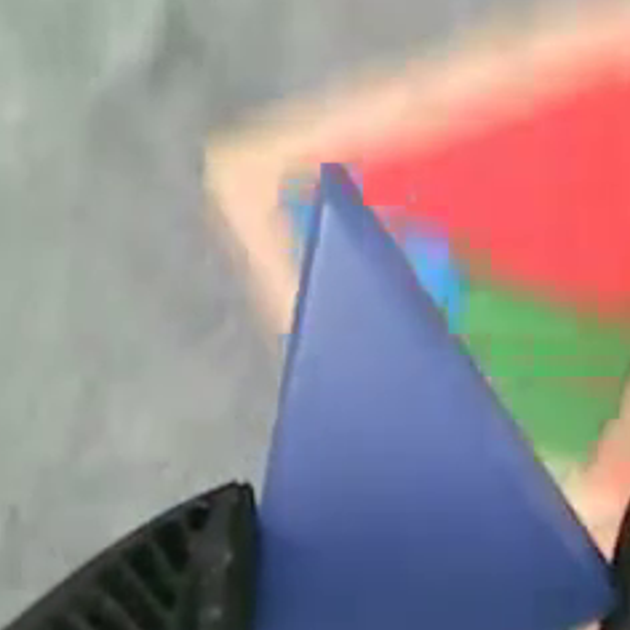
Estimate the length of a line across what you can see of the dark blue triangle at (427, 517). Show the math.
Actual size ≈ 3.4 cm
Endpoints: (264, 492), (593, 544)
Size in the image = √((593 - 264)² + (544 - 492)²) = 333 px
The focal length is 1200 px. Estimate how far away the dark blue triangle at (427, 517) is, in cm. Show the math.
Depth = focal length × actual size / size in the image = 1200 × 3.4 / 333 = 12.3 cm
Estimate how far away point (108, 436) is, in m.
0.227
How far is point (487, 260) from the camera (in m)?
0.210
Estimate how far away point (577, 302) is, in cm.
21.4
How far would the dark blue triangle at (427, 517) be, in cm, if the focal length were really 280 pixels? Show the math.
Depth = focal length × actual size / size in the image = 280 × 3.4 / 333 = 2.9 cm
